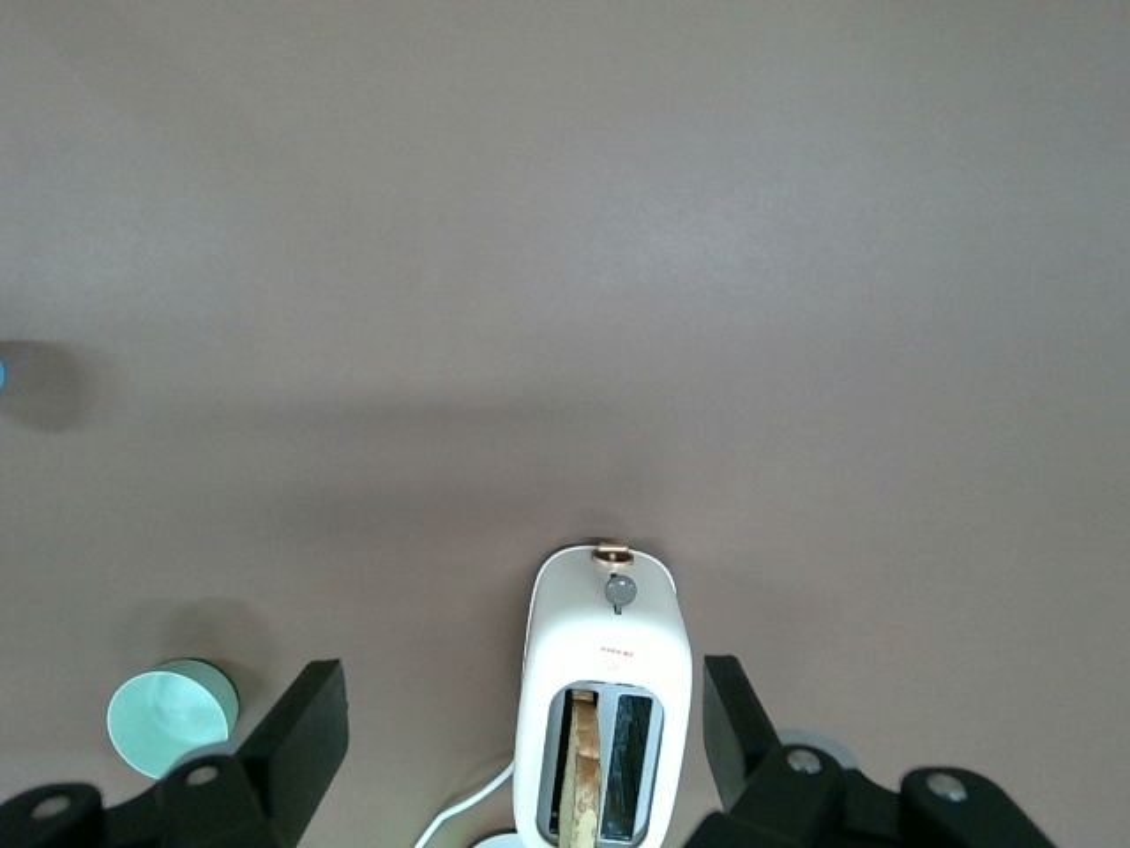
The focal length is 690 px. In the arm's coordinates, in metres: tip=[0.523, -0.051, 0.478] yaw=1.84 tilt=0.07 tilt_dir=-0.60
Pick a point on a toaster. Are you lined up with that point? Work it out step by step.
Toaster: at (602, 682)
Going straight down, the gripper lands at: (581, 406)
Gap right in the picture: about 0.019 m
Gap up in the picture: about -0.192 m
Picture right, in the arm's axes = (cos(yaw), sin(yaw)) = (cos(1.84), sin(1.84)) = (-0.266, 0.964)
Picture up, in the arm's axes = (-sin(yaw), cos(yaw)) = (-0.964, -0.266)
Move = gap right * picture right + gap up * picture up = 0.019 * (-0.266, 0.964) + (-0.192) * (-0.964, -0.266) = (0.180, 0.069) m
Target = tip + move = (0.523, -0.051) + (0.180, 0.069) = (0.703, 0.018) m
Length of the move = sqrt(0.180^2 + 0.069^2) = 0.193 m
Lined up (within 0.02 m)? 0.193 >= 0.02, so no
